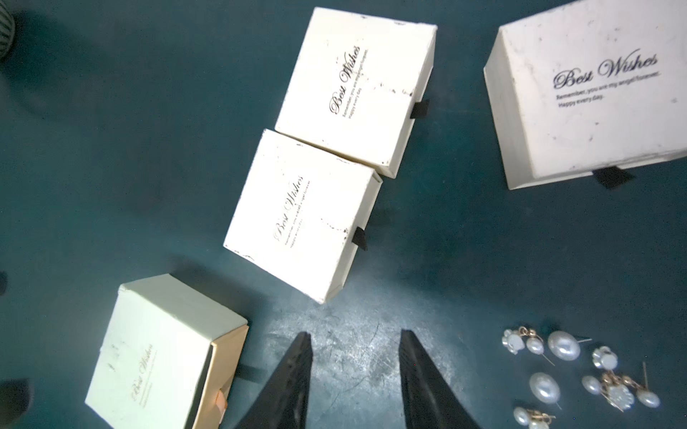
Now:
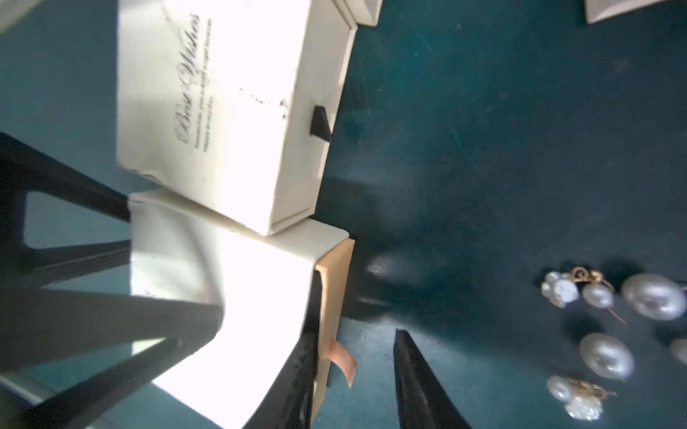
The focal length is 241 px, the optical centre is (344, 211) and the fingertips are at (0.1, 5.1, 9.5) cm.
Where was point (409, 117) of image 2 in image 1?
[416, 226]
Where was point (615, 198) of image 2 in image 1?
[536, 283]
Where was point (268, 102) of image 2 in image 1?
[337, 229]
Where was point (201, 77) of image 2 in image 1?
[297, 207]
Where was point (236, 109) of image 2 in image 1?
[315, 229]
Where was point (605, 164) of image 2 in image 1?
[529, 263]
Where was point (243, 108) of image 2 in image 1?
[320, 229]
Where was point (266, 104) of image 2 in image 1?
[335, 229]
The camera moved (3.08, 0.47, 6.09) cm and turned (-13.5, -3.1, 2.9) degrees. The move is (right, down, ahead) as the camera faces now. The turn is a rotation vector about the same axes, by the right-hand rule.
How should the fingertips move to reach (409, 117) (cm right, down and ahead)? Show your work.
Match in image 1: (416, 226)
Lens distortion: small, but non-square pixels can throw off triangulation
Depth by eye: about 10.0 cm
Right of the camera: about 2.7 cm
Down from the camera: about -3.6 cm
From the fingertips = (right, down, depth) - fingertips = (2.7, -3.6, 10.0) - (0.1, 5.1, 9.5) = (2.6, -8.7, 0.5) cm
Is that point where the fingertips would close? no
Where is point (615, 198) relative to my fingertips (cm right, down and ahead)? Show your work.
Match in image 1: (536, 283)
Lens distortion: small
Without the rotation = (536, 283) rotated by (13.5, 3.1, -2.9) degrees = (553, 216)
Shift in x = 553 - 615 = -62 px
Pixels from centre = 553 - 344 = 209 px
Depth = (focal length * move right - pixels from centre * move ahead) / shift = (241 * 3.08 - 209 * 6.09) / (-62) = (742.28 - 1272.81) / (-62) = -530.53 / (-62) = 8.6 cm
Right of the camera = (x - centre x) * depth / focal length = (615 - 344) * 8.6 / 241 = 9.7 cm
Down from the camera = (y - centre y) * depth / focal length = (198 - 211) * 8.6 / 241 = -0.5 cm
From the fingertips = (right, down, depth) - fingertips = (9.7, -0.5, 8.6) - (0.1, 5.1, 9.5) = (9.6, -5.6, -0.9) cm
Is that point where the fingertips would close? no
